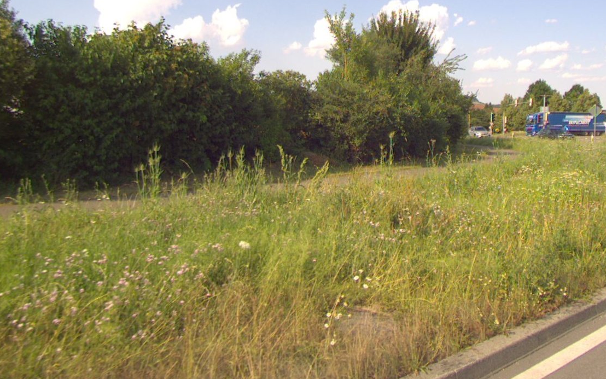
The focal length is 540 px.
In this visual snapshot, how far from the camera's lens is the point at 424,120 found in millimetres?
20111

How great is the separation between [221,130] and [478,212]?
7.64 meters

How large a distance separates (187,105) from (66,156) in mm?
2940

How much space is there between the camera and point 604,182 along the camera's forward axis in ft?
32.1

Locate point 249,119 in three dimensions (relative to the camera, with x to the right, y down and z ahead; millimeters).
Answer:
(-1368, -1734, 13835)

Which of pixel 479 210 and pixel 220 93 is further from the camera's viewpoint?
pixel 220 93

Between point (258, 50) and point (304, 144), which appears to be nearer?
point (258, 50)

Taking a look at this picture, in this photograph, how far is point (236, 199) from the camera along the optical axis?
6489mm

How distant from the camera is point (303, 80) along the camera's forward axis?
16698 mm

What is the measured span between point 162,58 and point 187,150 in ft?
7.68

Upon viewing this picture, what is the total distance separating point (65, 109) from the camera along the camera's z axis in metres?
9.87

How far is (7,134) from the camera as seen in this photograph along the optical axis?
10.1 m

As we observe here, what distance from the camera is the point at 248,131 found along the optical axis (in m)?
13.9

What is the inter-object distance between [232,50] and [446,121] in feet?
34.2

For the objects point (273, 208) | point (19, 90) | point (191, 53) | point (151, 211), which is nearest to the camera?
point (151, 211)

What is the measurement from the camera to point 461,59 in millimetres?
24889

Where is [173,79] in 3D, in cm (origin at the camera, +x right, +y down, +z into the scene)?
(-276, -226, 1151)

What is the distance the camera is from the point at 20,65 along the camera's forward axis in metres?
9.03

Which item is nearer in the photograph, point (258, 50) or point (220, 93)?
point (220, 93)

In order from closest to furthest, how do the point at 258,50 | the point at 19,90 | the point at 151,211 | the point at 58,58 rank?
the point at 151,211 → the point at 19,90 → the point at 58,58 → the point at 258,50

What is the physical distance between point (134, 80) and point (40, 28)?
6.13 feet

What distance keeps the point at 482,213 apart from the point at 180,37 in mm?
8124

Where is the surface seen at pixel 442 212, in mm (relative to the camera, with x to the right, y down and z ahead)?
(1749, 267, 6815)
